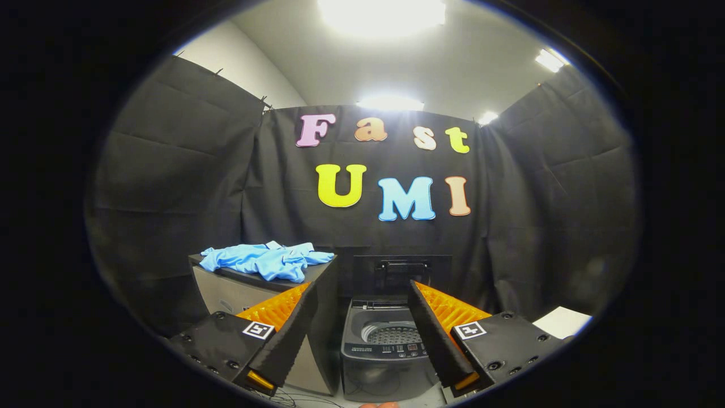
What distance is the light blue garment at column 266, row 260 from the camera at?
~13.5 inches
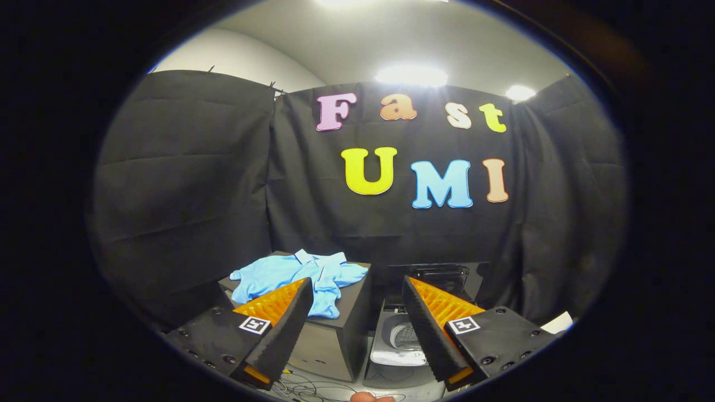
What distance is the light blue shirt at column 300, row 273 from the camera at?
~16.4 inches
